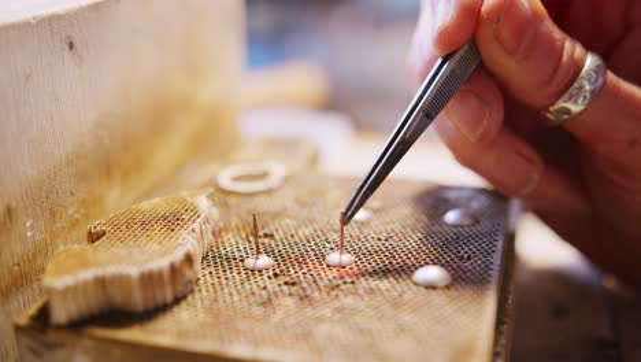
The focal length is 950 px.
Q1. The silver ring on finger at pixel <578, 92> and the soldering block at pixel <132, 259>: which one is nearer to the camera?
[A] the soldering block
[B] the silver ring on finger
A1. A

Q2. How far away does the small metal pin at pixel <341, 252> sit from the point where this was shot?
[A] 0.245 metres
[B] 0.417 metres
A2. A

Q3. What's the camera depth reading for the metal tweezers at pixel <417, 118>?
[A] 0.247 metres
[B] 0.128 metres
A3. A

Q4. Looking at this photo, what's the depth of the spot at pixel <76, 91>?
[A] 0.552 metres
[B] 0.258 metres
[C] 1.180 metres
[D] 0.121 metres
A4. B

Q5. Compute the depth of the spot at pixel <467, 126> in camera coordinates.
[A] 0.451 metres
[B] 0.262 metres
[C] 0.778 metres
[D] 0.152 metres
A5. B

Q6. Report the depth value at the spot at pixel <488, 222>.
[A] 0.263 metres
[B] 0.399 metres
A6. A

